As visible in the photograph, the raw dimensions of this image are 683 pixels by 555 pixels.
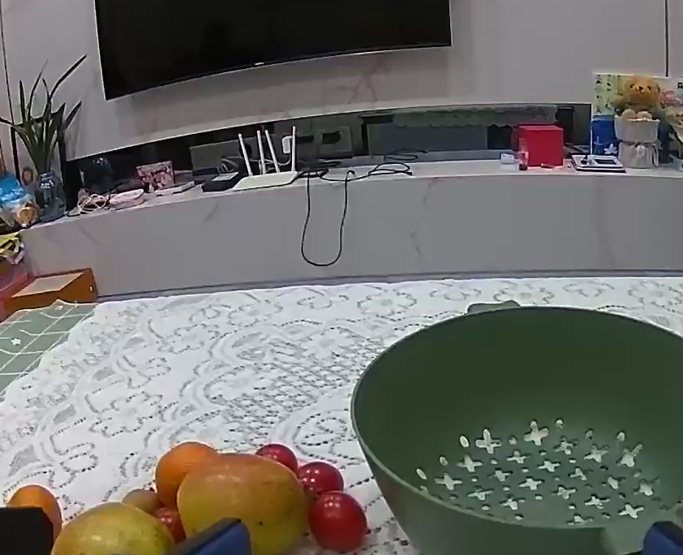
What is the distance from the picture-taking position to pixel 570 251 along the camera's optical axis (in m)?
1.762

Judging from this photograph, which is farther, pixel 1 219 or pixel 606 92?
pixel 1 219

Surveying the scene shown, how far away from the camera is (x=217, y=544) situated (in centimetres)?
10.9

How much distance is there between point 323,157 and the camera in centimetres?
209.4

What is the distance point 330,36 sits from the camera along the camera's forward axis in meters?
1.867

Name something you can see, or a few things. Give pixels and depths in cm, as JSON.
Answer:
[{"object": "green colander", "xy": [551, 452], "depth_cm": 35.7}, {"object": "red tomatoes", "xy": [337, 521], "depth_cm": 30.1}]

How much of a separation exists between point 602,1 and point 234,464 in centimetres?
194.6

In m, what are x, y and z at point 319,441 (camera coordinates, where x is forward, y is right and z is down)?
(0.411, -0.017, 0.112)

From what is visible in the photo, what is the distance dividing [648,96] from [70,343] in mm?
1774

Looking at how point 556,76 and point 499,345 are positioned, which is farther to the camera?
point 556,76

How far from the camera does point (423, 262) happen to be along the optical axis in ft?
6.138

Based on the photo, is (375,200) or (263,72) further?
(263,72)

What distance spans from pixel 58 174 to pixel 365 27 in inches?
52.92

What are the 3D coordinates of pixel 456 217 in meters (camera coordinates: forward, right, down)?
(1.808, 0.339, -0.185)

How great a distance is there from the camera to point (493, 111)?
196.1 centimetres

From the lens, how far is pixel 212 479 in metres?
0.292

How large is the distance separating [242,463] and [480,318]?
0.169 m

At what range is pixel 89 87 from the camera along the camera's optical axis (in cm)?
217.1
